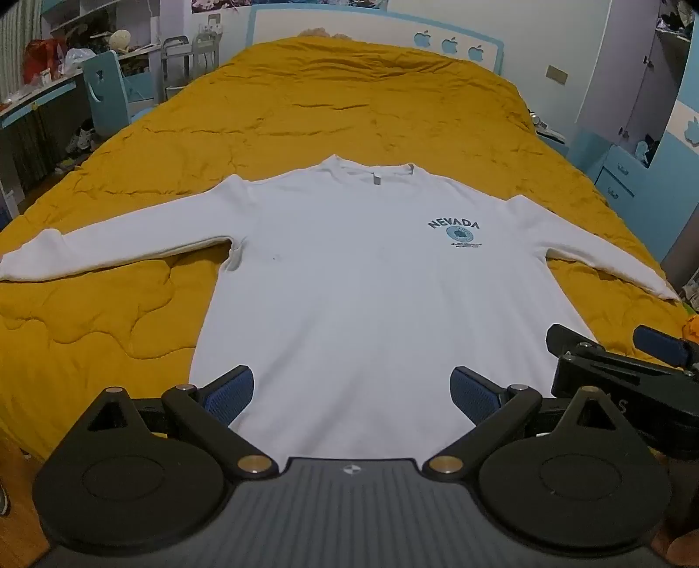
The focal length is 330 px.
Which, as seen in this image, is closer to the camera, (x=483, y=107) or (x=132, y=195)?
(x=132, y=195)

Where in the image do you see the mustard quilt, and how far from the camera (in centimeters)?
[332, 101], 113.1 centimeters

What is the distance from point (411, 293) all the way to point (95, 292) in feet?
1.548

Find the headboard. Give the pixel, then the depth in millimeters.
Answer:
(376, 30), 1554 millimeters

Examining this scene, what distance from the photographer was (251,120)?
90.4 centimetres

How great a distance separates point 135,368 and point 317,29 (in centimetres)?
211.4

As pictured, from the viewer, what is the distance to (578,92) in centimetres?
164.8

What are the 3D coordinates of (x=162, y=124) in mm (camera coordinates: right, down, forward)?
(-603, -536, 830)

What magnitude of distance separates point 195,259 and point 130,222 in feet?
0.561

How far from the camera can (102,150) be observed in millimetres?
689

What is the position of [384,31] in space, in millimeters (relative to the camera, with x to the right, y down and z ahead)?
(213, -1604, 1555)

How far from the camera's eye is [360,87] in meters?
1.342

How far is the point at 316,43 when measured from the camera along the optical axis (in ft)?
4.504

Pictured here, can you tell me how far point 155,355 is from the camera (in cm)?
33.7

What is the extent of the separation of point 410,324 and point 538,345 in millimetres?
194

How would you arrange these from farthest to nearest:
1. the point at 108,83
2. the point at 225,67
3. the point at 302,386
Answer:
the point at 225,67, the point at 108,83, the point at 302,386

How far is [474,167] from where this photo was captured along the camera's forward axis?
846mm

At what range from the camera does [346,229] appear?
55.1 centimetres

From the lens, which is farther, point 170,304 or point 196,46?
point 196,46
